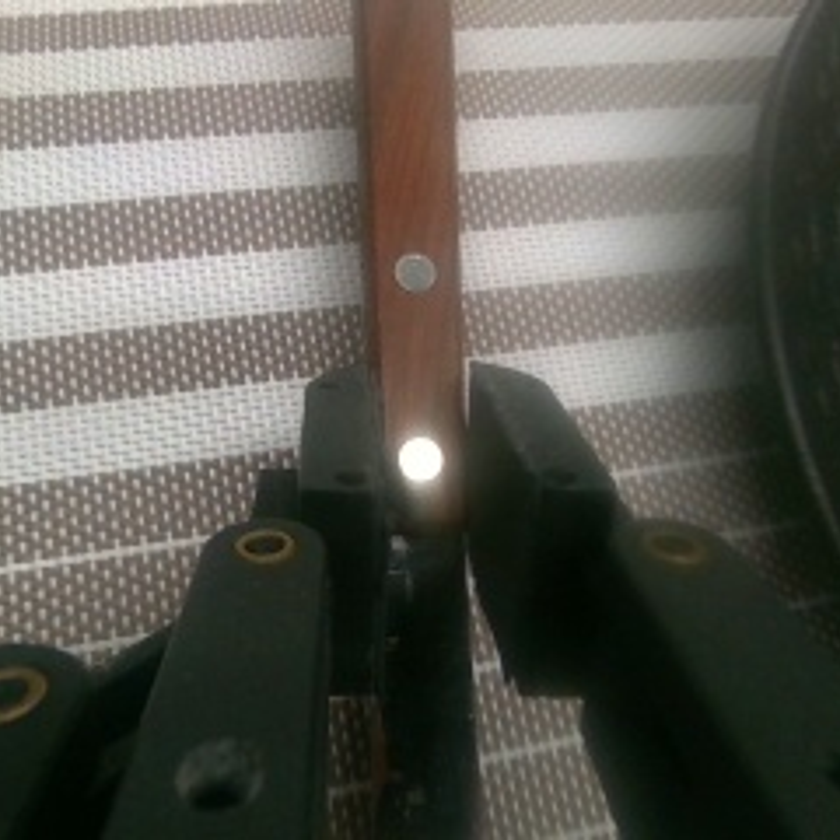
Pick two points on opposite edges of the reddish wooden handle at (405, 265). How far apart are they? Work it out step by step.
Real size ≈ 1.2 cm
Edge pixels: (365, 267), (456, 264)
Size in pixels = sqrt((456 - 365)^2 + (267 - 264)^2) = 91 px
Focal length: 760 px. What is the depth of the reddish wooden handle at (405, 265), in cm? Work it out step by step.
Distance = focal length * real size / size in pixels = 760 * 1.2 / 91 = 10.0 cm
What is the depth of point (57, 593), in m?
0.110
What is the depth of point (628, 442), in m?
0.127
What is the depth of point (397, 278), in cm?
10.1
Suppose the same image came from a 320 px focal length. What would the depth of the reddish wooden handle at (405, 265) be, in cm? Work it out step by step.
Distance = focal length * real size / size in pixels = 320 * 1.2 / 91 = 4.2 cm
